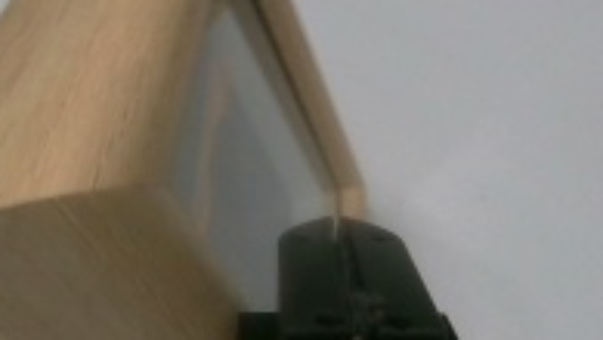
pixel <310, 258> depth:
9 cm
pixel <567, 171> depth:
25 cm
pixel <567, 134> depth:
26 cm
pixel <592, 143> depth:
26 cm
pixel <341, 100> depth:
28 cm
